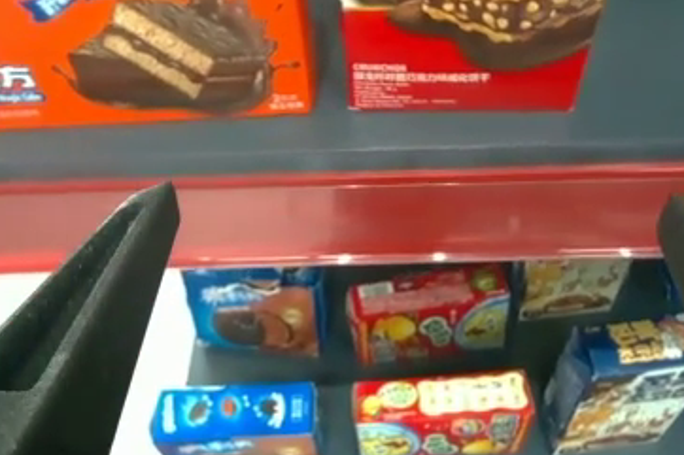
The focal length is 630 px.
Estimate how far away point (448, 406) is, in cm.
51.2
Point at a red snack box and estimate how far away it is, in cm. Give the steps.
Location: (429, 416)
Endpoints: (356, 424), (534, 410)
Apparent span = sqrt((534 - 356)^2 + (424 - 410)^2) = 179 px
Physical span: about 14.4 cm
Depth = focal length * physical span / apparent span = 630 * 14.4 / 179 = 50.7 cm
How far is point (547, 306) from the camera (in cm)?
61.1
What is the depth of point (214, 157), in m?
0.236
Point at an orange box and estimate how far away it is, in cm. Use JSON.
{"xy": [38, 12], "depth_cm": 21.2}
